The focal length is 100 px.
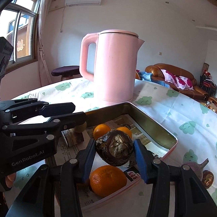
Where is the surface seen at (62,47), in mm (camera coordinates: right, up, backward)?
(-1036, 1371, -1821)

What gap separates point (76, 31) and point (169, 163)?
8.309 feet

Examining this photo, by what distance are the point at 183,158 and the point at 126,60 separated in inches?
10.86

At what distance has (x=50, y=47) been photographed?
1729 mm

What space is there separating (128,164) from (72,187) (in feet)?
0.352

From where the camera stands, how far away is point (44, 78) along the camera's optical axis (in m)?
1.780

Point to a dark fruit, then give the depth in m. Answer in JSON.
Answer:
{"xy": [114, 150], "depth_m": 0.101}

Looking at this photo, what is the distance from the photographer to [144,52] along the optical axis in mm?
2218

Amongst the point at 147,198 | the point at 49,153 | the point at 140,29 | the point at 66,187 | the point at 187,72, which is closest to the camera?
the point at 66,187

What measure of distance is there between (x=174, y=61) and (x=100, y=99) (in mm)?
3192

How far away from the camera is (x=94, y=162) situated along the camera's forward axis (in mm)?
152

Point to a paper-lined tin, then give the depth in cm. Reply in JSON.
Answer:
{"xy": [154, 126], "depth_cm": 18.6}

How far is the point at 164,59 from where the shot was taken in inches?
92.42

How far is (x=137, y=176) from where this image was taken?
128mm

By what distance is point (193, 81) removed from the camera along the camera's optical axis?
2.392 metres

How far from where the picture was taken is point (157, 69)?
7.045ft

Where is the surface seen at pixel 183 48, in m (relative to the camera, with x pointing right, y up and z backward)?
(2.295, 1.976, -2.169)

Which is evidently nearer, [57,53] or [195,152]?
[195,152]
